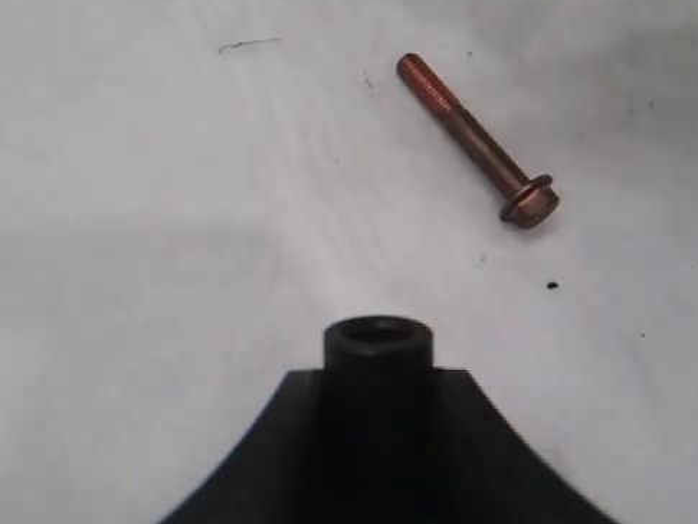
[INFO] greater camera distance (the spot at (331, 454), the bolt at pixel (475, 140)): bolt at pixel (475, 140)
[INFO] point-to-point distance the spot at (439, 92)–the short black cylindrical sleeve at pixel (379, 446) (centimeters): 15.3
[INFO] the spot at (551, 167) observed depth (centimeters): 23.6
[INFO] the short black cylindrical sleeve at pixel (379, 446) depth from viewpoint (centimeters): 10.5
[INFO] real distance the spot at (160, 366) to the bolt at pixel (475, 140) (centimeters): 11.7
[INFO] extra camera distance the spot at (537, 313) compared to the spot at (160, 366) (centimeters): 2.9
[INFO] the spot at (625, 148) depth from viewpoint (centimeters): 24.6
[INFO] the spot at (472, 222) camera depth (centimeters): 22.0
